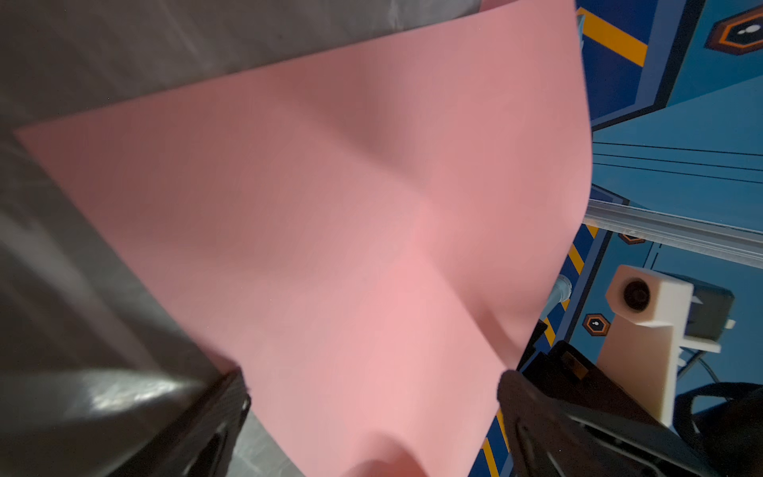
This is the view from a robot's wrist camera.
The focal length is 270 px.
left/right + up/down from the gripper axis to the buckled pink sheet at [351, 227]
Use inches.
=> left 0.3 inches / up 1.7 inches
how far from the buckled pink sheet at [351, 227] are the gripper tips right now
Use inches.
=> about 2.2 inches
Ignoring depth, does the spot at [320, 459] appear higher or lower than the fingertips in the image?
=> lower
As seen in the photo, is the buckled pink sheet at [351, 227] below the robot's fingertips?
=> no
